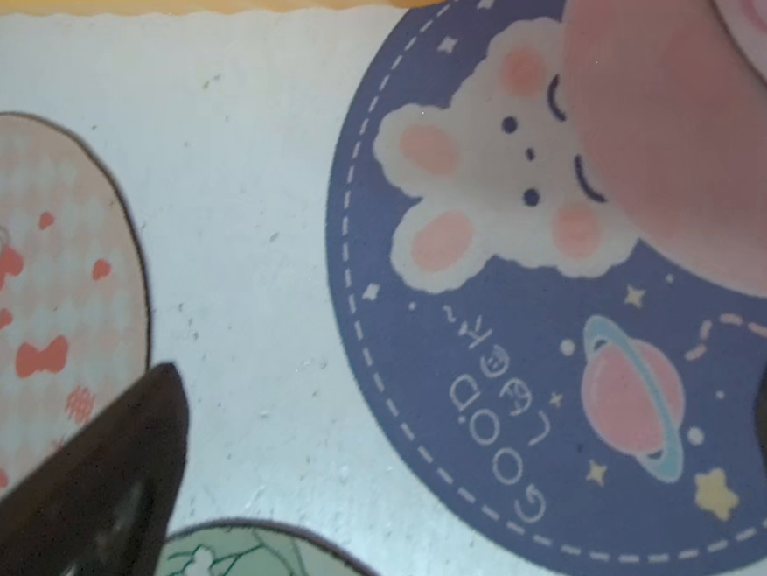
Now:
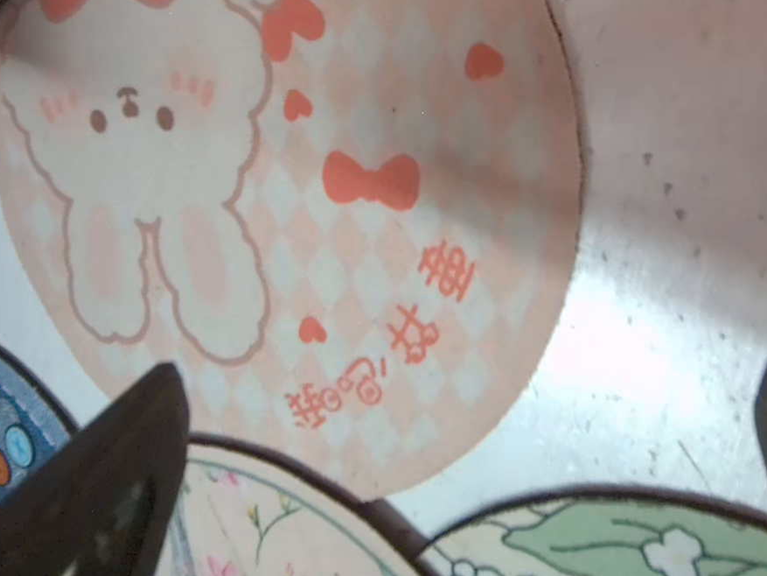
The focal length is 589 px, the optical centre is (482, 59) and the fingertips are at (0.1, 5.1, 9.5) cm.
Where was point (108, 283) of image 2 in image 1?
out of view
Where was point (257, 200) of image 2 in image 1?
out of view
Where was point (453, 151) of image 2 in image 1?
[85, 326]
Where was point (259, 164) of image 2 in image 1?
out of view
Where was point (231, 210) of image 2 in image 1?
out of view
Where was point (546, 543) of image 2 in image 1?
out of view
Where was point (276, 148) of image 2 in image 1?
out of view
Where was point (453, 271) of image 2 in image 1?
[83, 405]
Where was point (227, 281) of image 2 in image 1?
out of view
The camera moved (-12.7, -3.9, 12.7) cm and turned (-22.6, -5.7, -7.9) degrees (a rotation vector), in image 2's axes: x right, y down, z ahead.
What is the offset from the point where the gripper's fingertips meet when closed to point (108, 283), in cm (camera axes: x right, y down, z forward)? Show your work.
Same point in image 1: out of view, so can't triangulate
Estimated depth ≈ 17.4 cm
Right of the camera ≈ -11.0 cm
Down from the camera ≈ 6.2 cm
From the fingertips = (right, down, depth) − fingertips = (-11.0, 6.2, 17.4) − (0.1, 5.1, 9.5) = (-11.1, 1.1, 7.9) cm
Would the fingertips close on that exact spot? no
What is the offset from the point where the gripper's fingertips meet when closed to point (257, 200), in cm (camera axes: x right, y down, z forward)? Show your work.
Same point in image 1: out of view, so can't triangulate
Estimated depth ≈ 15.2 cm
Right of the camera ≈ -5.8 cm
Down from the camera ≈ 3.4 cm
From the fingertips = (right, down, depth) − fingertips = (-5.8, 3.4, 15.2) − (0.1, 5.1, 9.5) = (-5.9, -1.7, 5.7) cm
Would the fingertips close on that exact spot? no
